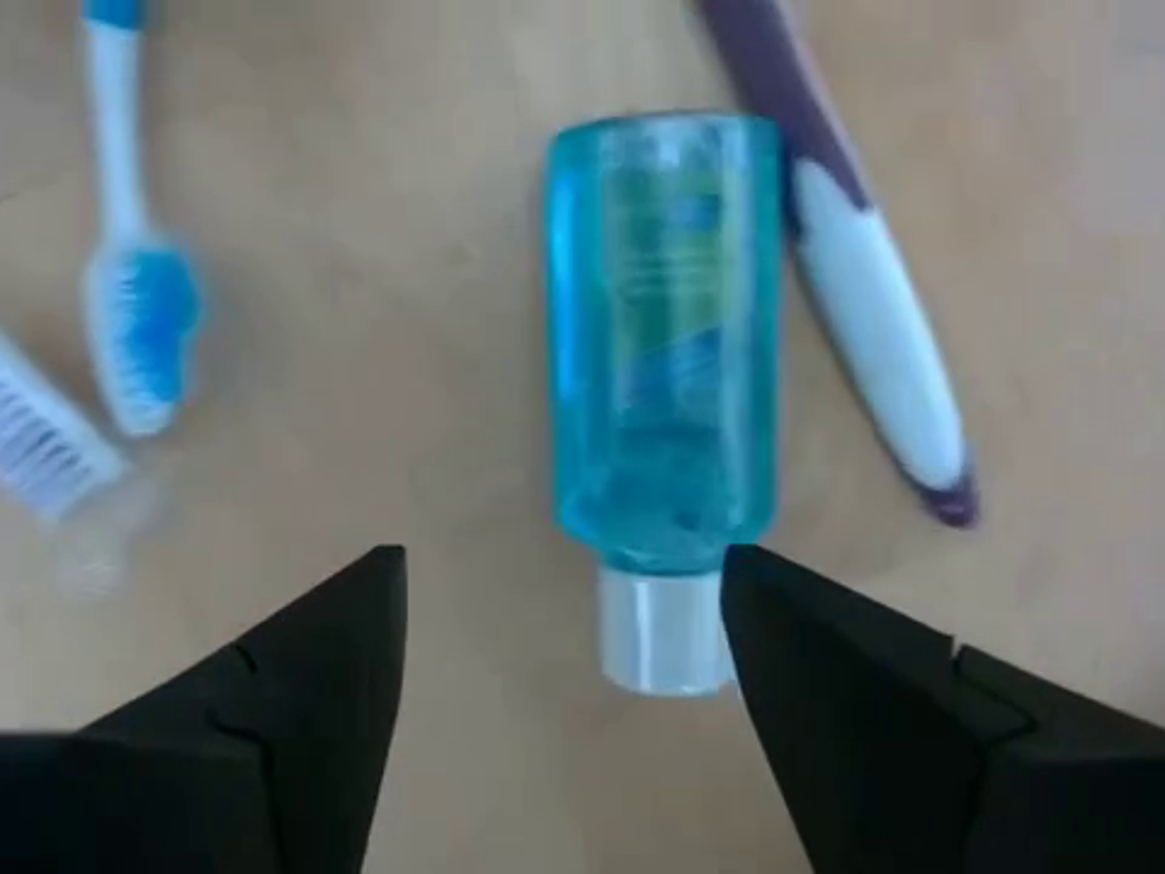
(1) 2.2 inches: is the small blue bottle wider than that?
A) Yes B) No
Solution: B
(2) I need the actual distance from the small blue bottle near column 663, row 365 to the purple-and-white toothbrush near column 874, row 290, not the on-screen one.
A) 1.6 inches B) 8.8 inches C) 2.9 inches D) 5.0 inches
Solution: A
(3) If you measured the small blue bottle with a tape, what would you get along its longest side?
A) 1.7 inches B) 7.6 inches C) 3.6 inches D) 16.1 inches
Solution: C
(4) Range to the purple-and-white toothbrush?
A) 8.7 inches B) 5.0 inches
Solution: B
